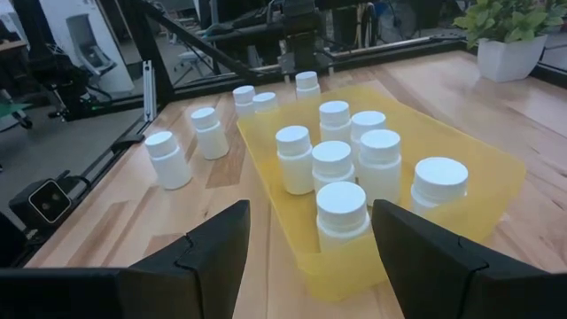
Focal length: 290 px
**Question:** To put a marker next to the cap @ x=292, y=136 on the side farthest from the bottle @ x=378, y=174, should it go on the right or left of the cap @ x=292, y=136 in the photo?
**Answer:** left

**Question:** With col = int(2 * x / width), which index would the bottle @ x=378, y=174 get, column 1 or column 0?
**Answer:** column 1

